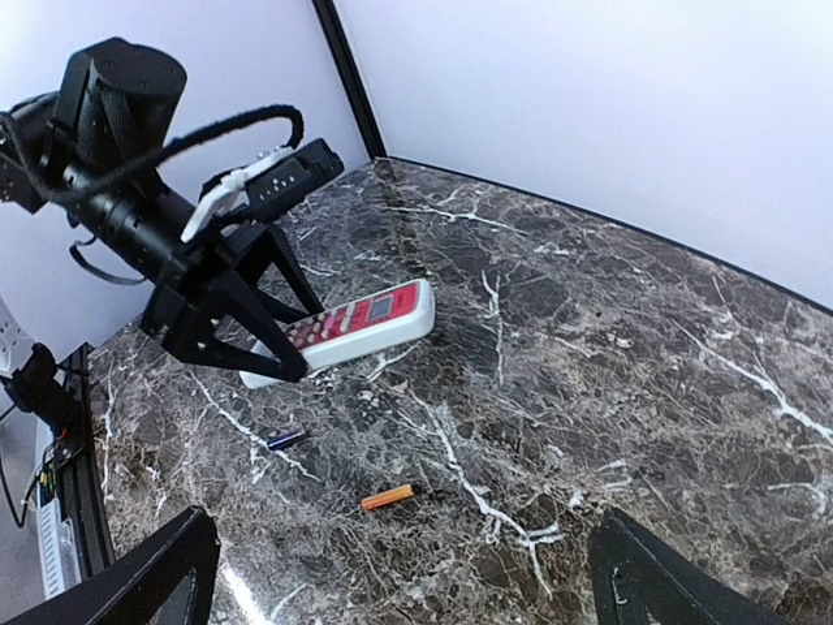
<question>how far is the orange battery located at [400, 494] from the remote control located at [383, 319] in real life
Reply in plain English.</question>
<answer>Straight line: 16.4 centimeters.</answer>
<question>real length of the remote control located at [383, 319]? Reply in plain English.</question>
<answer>I make the remote control located at [383, 319] about 8.6 centimeters.</answer>
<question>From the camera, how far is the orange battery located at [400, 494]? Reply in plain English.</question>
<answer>Somewhere near 33.8 centimeters.</answer>
